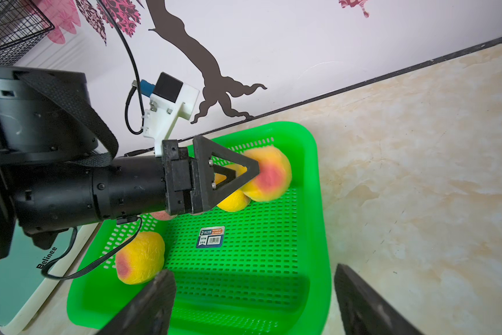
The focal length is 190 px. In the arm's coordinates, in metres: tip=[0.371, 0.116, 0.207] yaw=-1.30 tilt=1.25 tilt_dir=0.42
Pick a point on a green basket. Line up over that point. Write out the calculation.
Green basket: at (253, 294)
Going straight down, the gripper lands at: (304, 315)
Error right in the picture ≈ -0.087 m
Error up in the picture ≈ 0.039 m
Picture right, in the arm's axes = (cos(yaw), sin(yaw)) = (cos(-1.30), sin(-1.30)) = (0.267, -0.964)
Picture up, in the arm's axes = (-sin(yaw), cos(yaw)) = (0.964, 0.267)
Move = error right × picture right + error up × picture up = -0.087 × (0.267, -0.964) + 0.039 × (0.964, 0.267) = (0.014, 0.094) m
Goal = tip + move = (0.371, 0.116) + (0.014, 0.094) = (0.385, 0.210) m
Distance to move = √(0.014² + 0.094²) = 0.095 m
Lined up before moving (within 0.02 m)? 0.095 ≥ 0.02, so no
